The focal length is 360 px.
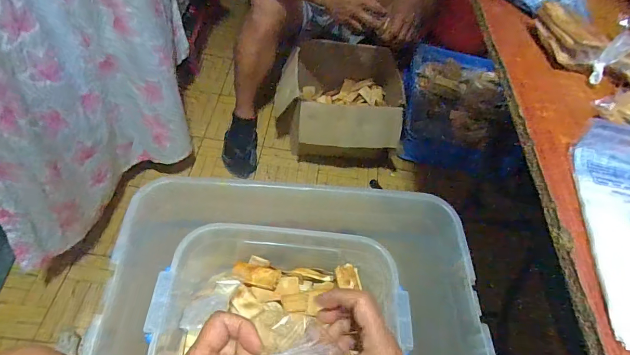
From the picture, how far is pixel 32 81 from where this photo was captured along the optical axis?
1.975ft

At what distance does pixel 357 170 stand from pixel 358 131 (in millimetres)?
226

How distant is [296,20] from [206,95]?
0.442 m

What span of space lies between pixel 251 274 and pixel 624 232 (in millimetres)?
495

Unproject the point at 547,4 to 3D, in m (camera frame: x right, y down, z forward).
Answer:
(0.306, -0.227, 0.467)

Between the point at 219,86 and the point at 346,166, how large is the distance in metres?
0.580

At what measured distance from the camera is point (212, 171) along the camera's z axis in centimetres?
117.7

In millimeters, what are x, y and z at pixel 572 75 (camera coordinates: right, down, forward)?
(333, -132, 460)

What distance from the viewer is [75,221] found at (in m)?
0.815

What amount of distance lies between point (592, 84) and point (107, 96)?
92.9cm

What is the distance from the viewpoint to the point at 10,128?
0.564 m

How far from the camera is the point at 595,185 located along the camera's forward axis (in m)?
0.347

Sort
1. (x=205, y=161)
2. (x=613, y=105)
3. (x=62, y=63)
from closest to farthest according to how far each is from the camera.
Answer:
(x=613, y=105) → (x=62, y=63) → (x=205, y=161)

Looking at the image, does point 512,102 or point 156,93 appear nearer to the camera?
point 512,102

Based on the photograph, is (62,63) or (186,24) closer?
(62,63)

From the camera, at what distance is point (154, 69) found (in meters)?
0.826

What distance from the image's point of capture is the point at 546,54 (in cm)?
47.9

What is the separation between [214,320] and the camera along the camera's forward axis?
267mm

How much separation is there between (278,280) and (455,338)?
0.290 meters

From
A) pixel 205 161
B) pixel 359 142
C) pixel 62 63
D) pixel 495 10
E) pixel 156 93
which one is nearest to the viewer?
pixel 495 10

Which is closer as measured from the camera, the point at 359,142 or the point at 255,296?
the point at 255,296

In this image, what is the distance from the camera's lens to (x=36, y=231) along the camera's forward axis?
71.0 cm

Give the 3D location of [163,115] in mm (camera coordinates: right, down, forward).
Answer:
(-393, -160, 926)
